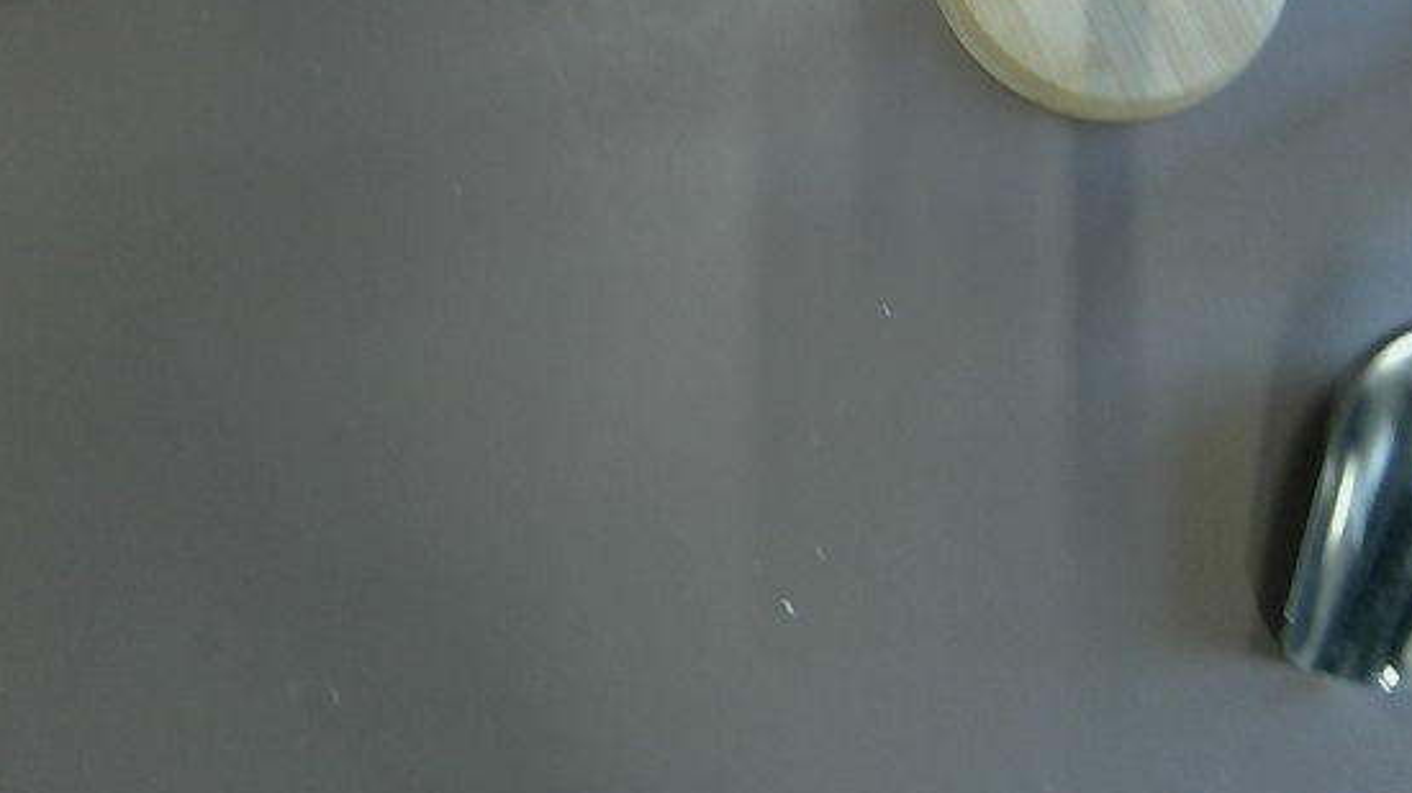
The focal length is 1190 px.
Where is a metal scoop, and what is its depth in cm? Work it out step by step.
Position in the image: (1392, 588)
Endpoints: (1387, 342), (1387, 689)
Span in pixels = 689 - 342 = 347 px
True span: about 12.9 cm
Distance from the camera = focal length * true span / span in pixels = 1190 * 12.9 / 347 = 44.2 cm
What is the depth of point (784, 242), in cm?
45.1
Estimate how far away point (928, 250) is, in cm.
45.5
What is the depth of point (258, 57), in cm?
44.0
